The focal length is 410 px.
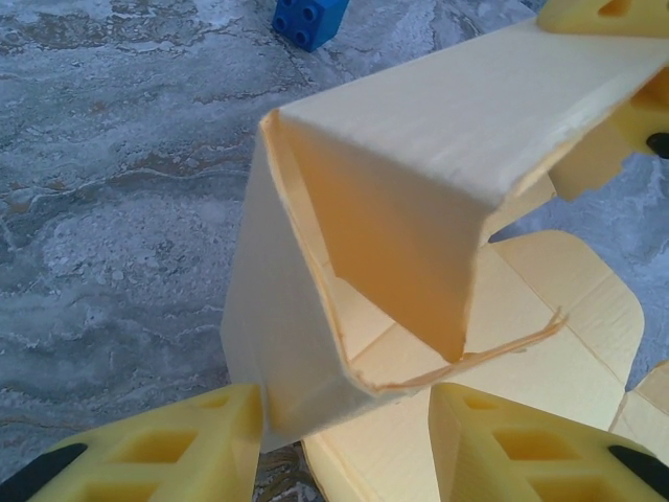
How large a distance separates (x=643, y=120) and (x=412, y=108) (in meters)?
0.072

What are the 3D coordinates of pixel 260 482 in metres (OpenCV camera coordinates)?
(-0.026, 0.077, 0.136)

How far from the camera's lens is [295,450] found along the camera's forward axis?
5.75 inches

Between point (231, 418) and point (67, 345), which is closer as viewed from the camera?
point (231, 418)

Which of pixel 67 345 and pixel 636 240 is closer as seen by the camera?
pixel 67 345

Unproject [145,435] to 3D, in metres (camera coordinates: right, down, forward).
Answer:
(-0.033, 0.032, 0.070)

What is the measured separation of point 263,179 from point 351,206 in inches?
0.68

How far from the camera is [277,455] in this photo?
0.143 metres

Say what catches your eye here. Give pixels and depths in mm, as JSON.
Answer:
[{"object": "small blue block", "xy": [309, 18], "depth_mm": 253}]

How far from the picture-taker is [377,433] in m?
0.158

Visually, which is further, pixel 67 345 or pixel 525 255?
pixel 525 255

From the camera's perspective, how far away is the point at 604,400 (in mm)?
205

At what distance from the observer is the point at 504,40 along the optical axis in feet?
0.300

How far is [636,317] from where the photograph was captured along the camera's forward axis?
0.239 meters

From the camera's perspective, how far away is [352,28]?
307mm

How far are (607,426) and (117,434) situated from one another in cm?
22.1

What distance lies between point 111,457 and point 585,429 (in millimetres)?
76

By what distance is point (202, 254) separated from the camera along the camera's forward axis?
170 mm
